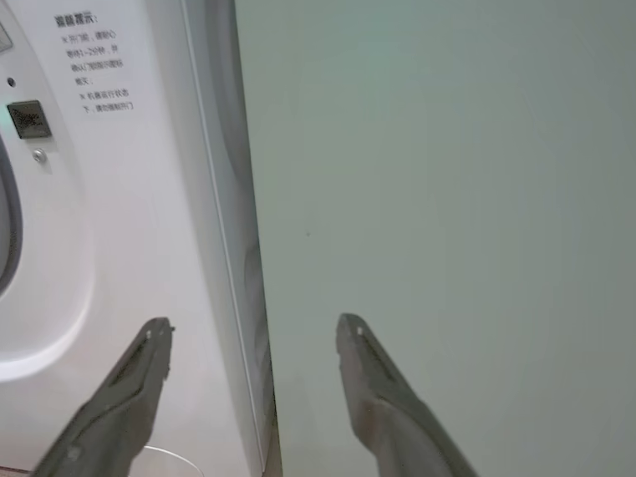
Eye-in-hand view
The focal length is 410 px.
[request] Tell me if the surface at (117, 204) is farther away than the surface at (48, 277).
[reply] nope
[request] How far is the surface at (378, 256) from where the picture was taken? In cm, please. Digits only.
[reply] 26.5
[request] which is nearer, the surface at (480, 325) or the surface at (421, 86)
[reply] surface at (421, 86)
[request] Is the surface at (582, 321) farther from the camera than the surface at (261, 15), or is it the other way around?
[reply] surface at (582, 321)
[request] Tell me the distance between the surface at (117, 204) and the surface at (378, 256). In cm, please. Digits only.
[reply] 16.6
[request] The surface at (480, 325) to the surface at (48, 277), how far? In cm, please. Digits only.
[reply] 32.8
